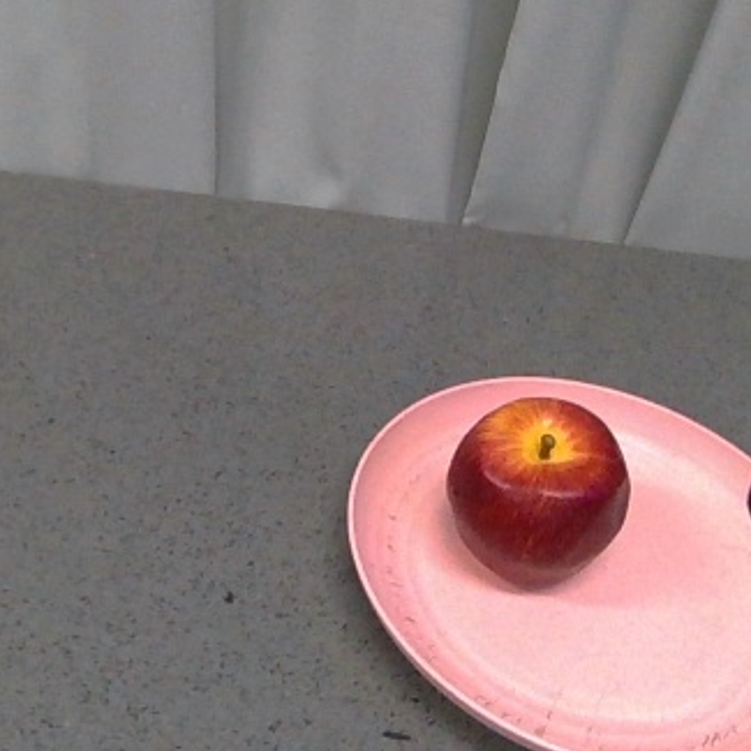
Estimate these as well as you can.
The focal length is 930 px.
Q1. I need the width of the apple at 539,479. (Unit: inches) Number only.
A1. 3.3

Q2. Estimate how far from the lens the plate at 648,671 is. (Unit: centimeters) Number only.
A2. 39.8

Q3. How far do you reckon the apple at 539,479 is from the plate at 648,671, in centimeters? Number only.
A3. 9.6

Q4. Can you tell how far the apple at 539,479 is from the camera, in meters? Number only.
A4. 0.398

